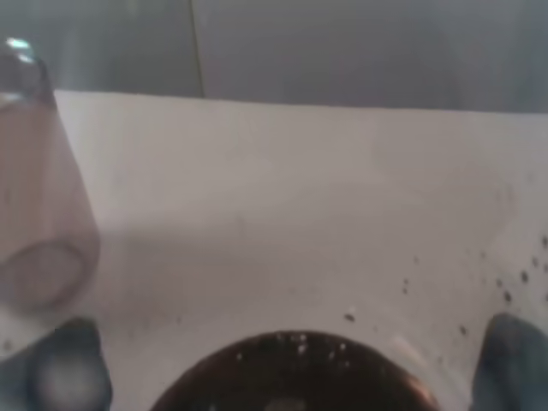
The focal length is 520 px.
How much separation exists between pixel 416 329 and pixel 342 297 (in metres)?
0.040

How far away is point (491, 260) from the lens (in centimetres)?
29.0

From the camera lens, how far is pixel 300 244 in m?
0.300

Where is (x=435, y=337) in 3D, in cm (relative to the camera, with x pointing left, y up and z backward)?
(-7.7, -6.3, -25.3)

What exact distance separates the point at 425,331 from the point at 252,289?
90 millimetres

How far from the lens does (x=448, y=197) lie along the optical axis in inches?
13.01

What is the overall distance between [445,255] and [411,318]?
0.050 m

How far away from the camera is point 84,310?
0.877ft

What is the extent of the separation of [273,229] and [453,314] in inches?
4.31

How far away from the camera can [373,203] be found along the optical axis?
32.7cm

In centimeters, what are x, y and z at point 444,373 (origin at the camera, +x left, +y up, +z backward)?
(-7.7, -7.6, -23.9)

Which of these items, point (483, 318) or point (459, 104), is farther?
point (459, 104)

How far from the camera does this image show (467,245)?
29.9 cm

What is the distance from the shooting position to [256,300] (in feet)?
0.890

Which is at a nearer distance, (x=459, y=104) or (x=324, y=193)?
(x=324, y=193)

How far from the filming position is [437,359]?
9.65 inches

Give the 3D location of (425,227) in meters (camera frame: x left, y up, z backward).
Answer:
(-0.088, -0.012, -0.310)

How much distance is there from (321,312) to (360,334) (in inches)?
0.88

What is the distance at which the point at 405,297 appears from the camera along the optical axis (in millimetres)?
272

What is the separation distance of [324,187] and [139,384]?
0.542ft
